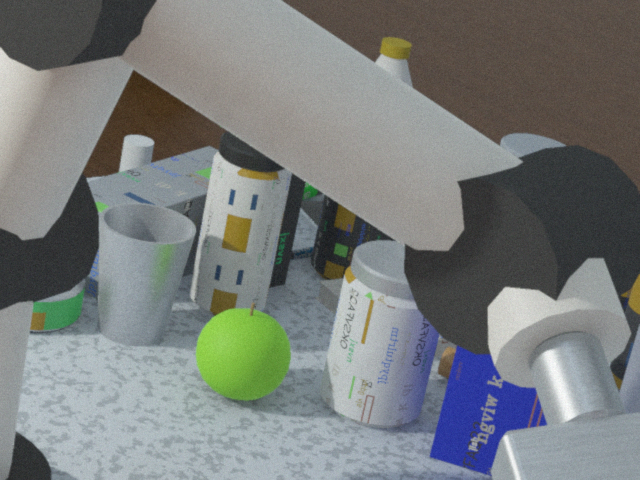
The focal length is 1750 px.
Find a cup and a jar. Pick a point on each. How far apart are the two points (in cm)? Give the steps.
Cup: at (140, 270), depth ≈ 134.9 cm
Jar: at (378, 342), depth ≈ 130.5 cm
Gap in the image plane ≈ 19.0 cm
Depth gap = 134.9 - 130.5 = 4.4 cm
Straight-line distance = sqrt(gap in the image plane^2 + depth gap^2) = sqrt(19.0^2 + 4.4^2) = 19.5 cm
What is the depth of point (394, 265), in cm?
131.0
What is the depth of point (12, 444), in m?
1.109
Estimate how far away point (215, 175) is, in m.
1.420
